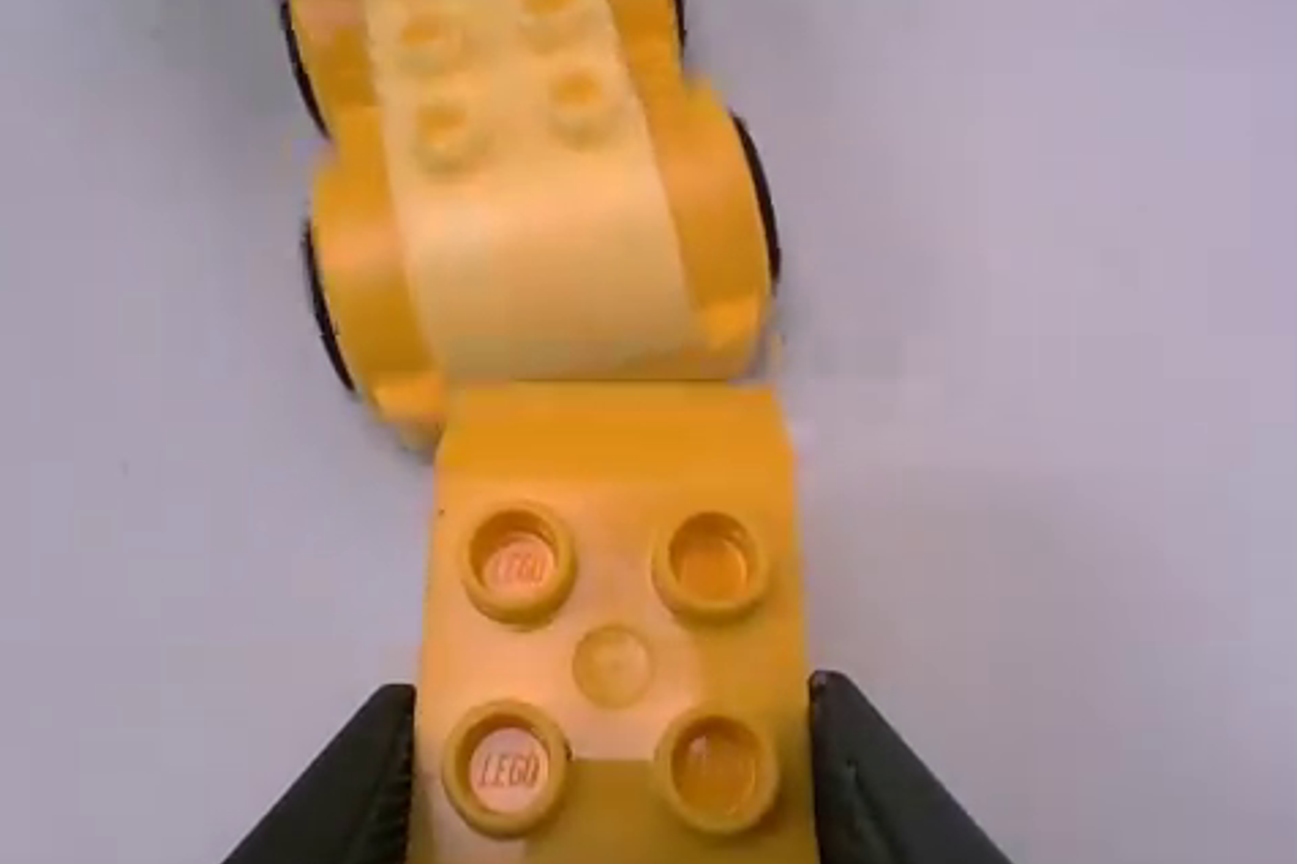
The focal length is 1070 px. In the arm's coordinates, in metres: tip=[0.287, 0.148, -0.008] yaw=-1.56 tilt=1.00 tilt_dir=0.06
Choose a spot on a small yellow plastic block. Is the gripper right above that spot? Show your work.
Small yellow plastic block: at (611, 827)
Spot straight below the gripper: (607, 739)
Gap right in the image ≈ 0.001 m
Gap up in the image ≈ -0.008 m
Image right, in the arm's axes = (cos(yaw), sin(yaw)) = (cos(-1.56), sin(-1.56)) = (0.011, -1.000)
Image up, in the arm's axes = (-sin(yaw), cos(yaw)) = (1.000, 0.011)
Move = gap right · image right + gap up · image up = 0.001 · (0.011, -1.000) + (-0.008) · (1.000, 0.011) = (-0.008, -0.001) m
New position = tip + move = (0.287, 0.148) + (-0.008, -0.001) = (0.279, 0.147) m
Length of the move = √((-0.008)² + (-0.001)²) = 0.008 m
Lined up (within 0.02 m)? 0.008 < 0.02, so yes
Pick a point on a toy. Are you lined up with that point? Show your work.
Toy: at (546, 205)
Spot straight below the gripper: (607, 739)
Gap right in the image ≈ -0.006 m
Gap up in the image ≈ 0.059 m
Image right, in the arm's axes = (cos(yaw), sin(yaw)) = (cos(-1.56), sin(-1.56)) = (0.011, -1.000)
Image up, in the arm's axes = (-sin(yaw), cos(yaw)) = (1.000, 0.011)
Move = gap right · image right + gap up · image up = -0.006 · (0.011, -1.000) + 0.059 · (1.000, 0.011) = (0.059, 0.007) m
New position = tip + move = (0.287, 0.148) + (0.059, 0.007) = (0.346, 0.155) m
Length of the move = √(0.059² + 0.007²) = 0.059 m
Lined up (within 0.02 m)? 0.059 ≥ 0.02, so no
